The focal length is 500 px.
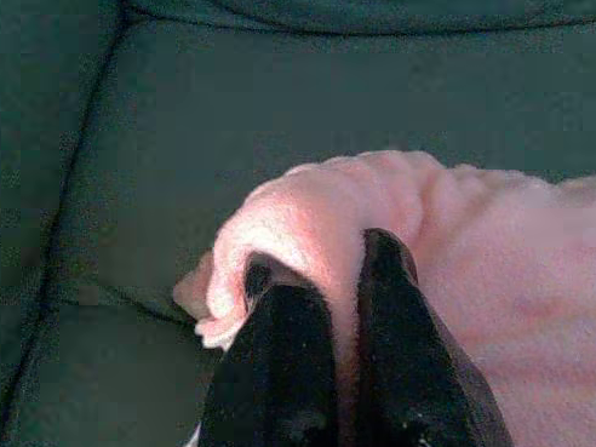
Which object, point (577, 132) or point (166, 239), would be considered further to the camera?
point (577, 132)

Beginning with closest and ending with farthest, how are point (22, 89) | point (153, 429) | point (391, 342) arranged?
1. point (391, 342)
2. point (153, 429)
3. point (22, 89)

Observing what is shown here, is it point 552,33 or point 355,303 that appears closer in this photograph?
point 355,303

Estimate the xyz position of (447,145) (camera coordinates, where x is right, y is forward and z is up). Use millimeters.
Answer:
(101, 333, 53)

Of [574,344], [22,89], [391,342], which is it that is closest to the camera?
[391,342]

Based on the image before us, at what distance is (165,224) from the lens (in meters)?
0.29

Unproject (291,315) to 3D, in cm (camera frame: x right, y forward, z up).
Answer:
(-0.1, 6.8, -1.3)

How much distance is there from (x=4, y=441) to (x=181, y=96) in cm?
23.9

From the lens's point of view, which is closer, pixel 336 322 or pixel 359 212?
pixel 336 322

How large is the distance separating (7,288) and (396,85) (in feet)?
0.93

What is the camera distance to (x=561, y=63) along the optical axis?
1.230 feet

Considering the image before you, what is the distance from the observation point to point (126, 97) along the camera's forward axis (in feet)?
1.16

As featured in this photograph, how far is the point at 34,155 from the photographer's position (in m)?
0.27

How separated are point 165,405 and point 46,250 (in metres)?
0.12

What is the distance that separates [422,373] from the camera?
61mm

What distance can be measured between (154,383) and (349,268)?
0.638 feet

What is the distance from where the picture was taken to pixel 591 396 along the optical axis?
81mm

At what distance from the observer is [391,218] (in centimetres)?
10.7

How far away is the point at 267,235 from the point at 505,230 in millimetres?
60

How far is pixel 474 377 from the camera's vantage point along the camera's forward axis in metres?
0.06

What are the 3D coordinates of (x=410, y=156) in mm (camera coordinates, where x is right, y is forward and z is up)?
(31, 134, 18)

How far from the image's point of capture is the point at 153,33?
15.58 inches

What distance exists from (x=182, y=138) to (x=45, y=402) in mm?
178
